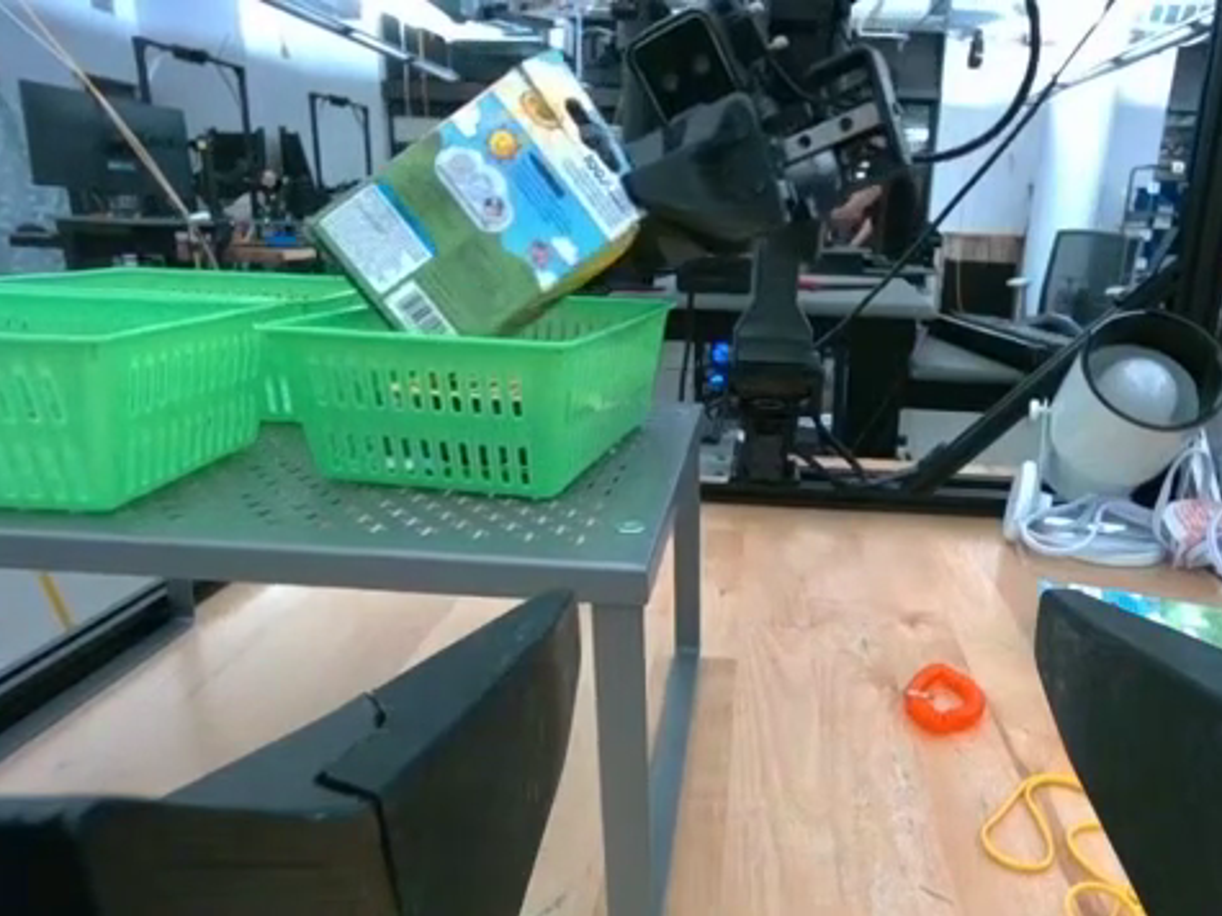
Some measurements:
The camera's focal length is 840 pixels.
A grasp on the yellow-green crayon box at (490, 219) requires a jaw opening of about 10 centimetres.
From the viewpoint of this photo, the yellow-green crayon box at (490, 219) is 31 centimetres away.
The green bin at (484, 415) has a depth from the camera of 29 centimetres.
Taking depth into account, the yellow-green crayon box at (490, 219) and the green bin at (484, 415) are 8 centimetres apart.
